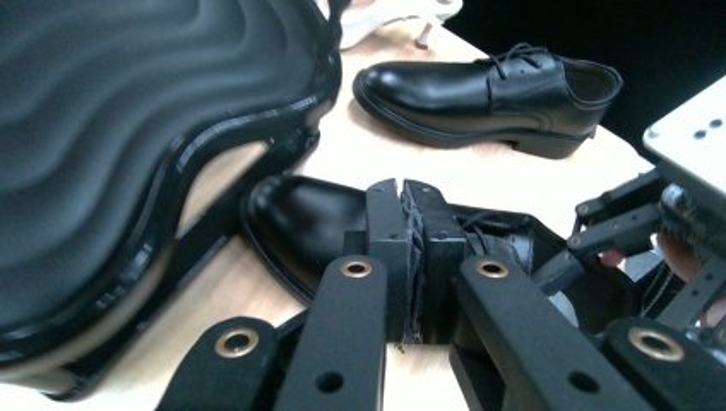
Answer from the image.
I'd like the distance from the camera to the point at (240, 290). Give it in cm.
Approximately 27.2 cm
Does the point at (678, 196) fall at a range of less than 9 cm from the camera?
No
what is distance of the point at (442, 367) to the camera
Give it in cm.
Approximately 28.2 cm
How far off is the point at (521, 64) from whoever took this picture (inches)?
Approximately 14.1 in
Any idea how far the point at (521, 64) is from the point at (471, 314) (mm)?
Approximately 355 mm
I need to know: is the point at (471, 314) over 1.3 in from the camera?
Yes
